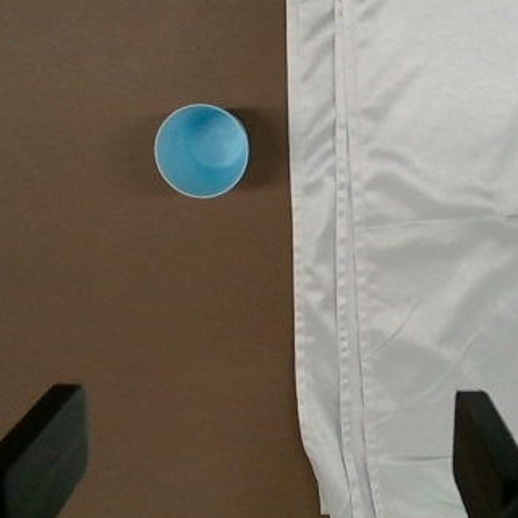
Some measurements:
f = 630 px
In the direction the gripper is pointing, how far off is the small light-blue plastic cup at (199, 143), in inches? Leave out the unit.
17.0
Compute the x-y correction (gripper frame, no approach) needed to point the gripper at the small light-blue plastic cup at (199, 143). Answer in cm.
left by 9.5; up by 6.1
